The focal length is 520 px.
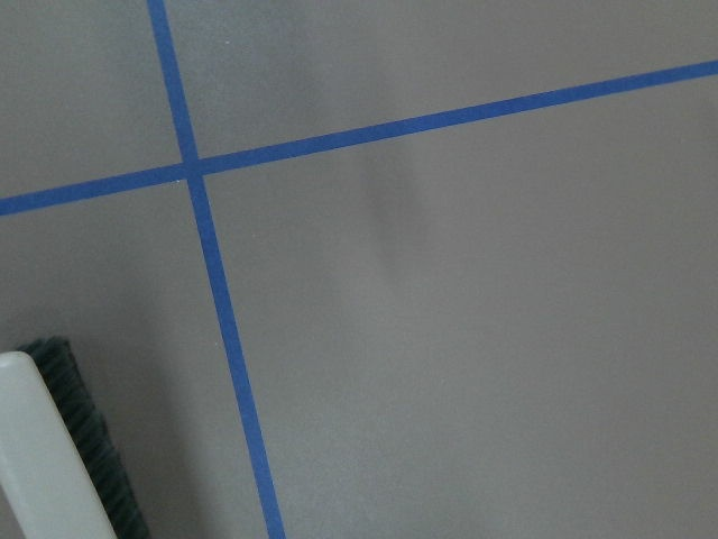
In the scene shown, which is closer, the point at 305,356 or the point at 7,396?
the point at 7,396

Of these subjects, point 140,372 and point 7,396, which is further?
point 140,372

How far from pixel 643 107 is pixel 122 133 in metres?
0.345

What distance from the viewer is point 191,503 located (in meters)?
0.317

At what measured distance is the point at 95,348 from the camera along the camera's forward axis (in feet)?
1.019

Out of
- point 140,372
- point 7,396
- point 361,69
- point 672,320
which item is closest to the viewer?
point 7,396

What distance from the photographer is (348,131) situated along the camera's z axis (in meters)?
0.332

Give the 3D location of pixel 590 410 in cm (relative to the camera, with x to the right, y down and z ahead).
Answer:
(15.6, 9.7, 35.2)

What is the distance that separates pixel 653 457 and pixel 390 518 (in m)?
0.187

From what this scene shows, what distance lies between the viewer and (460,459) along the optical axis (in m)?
0.340

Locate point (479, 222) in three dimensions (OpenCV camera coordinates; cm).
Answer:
(7.9, -3.0, 34.3)

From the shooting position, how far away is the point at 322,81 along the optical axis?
1.085 feet

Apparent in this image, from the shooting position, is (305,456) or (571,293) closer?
(305,456)

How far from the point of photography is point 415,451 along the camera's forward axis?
1.103ft

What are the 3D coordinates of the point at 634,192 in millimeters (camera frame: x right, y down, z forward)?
(189, -52, 358)

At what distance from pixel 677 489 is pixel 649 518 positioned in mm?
29

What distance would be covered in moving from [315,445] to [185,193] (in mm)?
177

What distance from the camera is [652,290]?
1.179ft

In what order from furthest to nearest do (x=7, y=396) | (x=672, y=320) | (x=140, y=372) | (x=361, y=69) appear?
1. (x=672, y=320)
2. (x=361, y=69)
3. (x=140, y=372)
4. (x=7, y=396)

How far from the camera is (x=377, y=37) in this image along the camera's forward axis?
0.336m

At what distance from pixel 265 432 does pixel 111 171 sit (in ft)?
0.608

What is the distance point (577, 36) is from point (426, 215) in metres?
0.163

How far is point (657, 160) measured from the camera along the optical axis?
36.1cm
